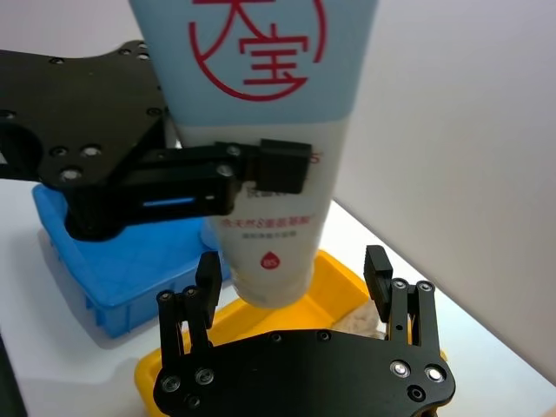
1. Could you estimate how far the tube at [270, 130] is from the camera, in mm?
106 mm
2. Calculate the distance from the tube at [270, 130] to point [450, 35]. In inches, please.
16.5 in
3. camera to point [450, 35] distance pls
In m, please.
0.414 m
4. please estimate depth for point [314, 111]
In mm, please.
102 mm
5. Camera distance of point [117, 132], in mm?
116 mm
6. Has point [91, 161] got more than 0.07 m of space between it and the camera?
yes
